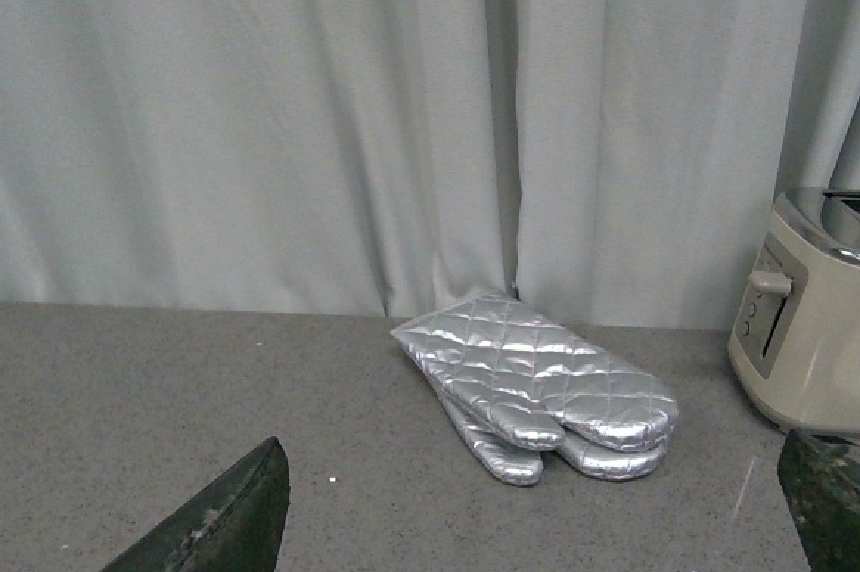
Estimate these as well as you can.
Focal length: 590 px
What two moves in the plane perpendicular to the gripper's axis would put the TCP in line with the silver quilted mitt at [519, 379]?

right 3 centimetres, down 23 centimetres

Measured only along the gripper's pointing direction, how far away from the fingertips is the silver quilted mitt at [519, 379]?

~37 centimetres

